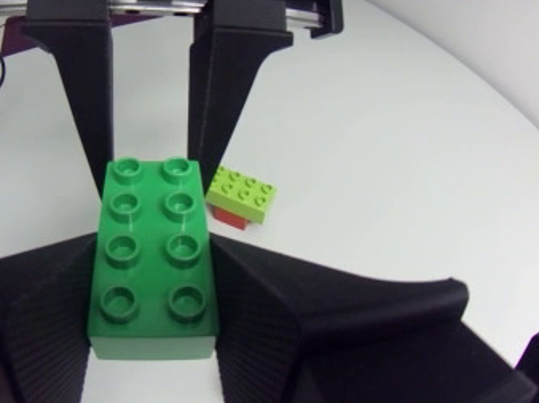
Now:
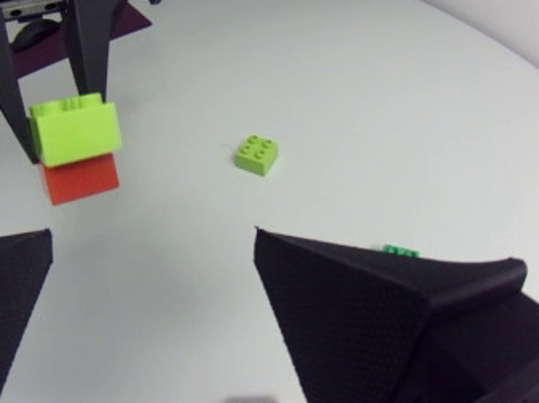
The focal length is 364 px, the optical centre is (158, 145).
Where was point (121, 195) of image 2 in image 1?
hidden
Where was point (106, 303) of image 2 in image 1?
hidden
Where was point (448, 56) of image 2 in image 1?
[434, 82]
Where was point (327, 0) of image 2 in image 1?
hidden
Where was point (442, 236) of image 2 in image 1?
[415, 230]
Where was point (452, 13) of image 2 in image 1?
[442, 44]
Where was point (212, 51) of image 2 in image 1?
hidden
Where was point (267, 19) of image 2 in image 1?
hidden
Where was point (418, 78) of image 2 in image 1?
[405, 98]
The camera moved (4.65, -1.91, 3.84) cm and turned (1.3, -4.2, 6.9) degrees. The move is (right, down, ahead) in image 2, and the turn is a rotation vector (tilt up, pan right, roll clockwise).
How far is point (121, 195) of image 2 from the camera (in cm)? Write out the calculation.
Match in image 1: hidden, so can't triangulate
Depth by eye ≈ 36.6 cm
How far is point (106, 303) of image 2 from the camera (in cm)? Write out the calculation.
Match in image 1: hidden, so can't triangulate
Depth by eye ≈ 27.7 cm
